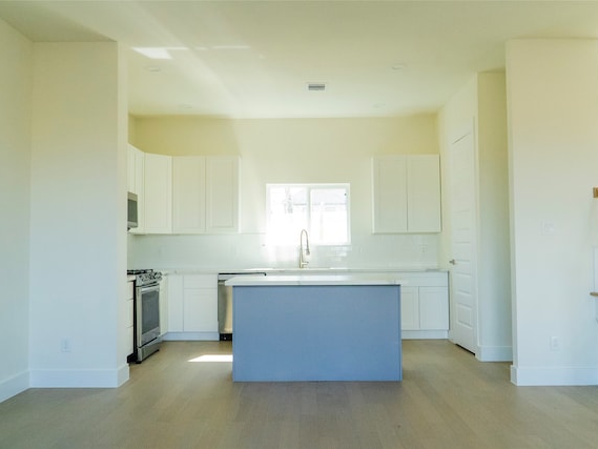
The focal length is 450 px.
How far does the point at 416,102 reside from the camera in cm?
569

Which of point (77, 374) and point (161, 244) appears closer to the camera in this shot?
point (77, 374)

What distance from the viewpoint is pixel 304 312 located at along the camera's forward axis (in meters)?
4.00

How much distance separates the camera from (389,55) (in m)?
4.24

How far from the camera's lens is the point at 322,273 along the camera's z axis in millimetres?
5705

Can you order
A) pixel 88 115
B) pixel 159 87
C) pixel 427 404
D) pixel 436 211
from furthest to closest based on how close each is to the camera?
pixel 436 211
pixel 159 87
pixel 88 115
pixel 427 404

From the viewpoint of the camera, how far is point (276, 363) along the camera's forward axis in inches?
157

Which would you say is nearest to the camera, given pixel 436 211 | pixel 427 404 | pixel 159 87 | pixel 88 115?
pixel 427 404

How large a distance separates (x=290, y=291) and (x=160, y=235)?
2955 millimetres

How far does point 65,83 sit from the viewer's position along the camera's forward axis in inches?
158

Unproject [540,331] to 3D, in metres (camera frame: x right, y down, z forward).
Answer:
(2.07, 0.92, 3.86)

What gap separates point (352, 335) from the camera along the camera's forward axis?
157 inches

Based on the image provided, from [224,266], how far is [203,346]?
1.22 meters

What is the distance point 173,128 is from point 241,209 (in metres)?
1.49

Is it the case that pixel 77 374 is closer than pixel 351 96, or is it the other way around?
pixel 77 374

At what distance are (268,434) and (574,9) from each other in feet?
12.4

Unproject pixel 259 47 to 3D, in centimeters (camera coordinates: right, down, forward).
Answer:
(-36, -158, 406)

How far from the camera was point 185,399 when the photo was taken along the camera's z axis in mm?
3558

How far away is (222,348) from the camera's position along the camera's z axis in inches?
210

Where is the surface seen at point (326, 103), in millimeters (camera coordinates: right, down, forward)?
(344, -1521, 5701)

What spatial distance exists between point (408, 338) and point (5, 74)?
5.09m

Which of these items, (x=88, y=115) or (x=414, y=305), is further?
(x=414, y=305)

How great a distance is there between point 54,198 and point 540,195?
4.22 metres
